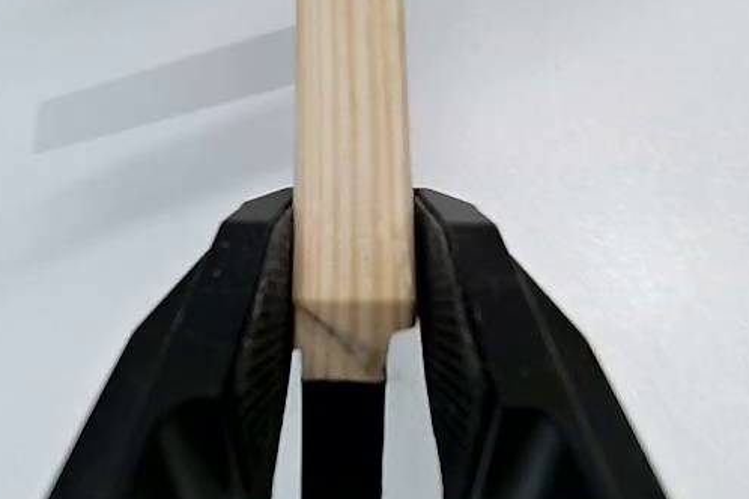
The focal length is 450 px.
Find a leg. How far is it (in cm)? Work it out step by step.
Position in the image: (352, 42)
Endpoints: (297, 175), (411, 175)
Size in pixels = 411 - 297 = 114 px
Real size: about 2.1 cm
Distance = focal length * real size / size in pixels = 450 * 2.1 / 114 = 8.3 cm
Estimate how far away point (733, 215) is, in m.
0.123
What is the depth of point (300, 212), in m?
0.083
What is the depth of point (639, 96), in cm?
13.8
